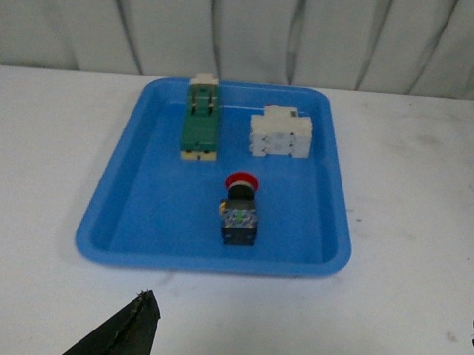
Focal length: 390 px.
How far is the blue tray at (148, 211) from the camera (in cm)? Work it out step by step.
Real span ~ 26.1 cm
Edges: (106, 168), (342, 185)
Span in the image = sqrt((342 - 106)**2 + (185 - 168)**2) = 237 px
Depth = focal length * real span / span in the image = 390 * 26.1 / 237 = 42.9 cm
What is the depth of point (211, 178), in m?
0.476
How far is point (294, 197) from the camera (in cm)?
46.3
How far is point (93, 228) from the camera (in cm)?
37.2
